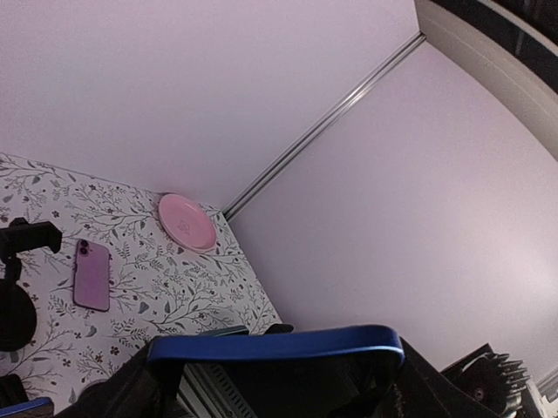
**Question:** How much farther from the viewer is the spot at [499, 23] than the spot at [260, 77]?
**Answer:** 93.4 cm behind.

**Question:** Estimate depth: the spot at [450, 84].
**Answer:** The depth is 75.3 cm.

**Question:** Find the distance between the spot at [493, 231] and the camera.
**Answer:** Maybe 63.7 cm.

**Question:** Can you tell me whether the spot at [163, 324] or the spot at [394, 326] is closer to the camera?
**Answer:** I'd say the spot at [163, 324].

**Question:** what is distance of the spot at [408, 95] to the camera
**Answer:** Its depth is about 82.0 cm.

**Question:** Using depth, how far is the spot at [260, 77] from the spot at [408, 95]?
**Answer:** Around 47.0 cm.

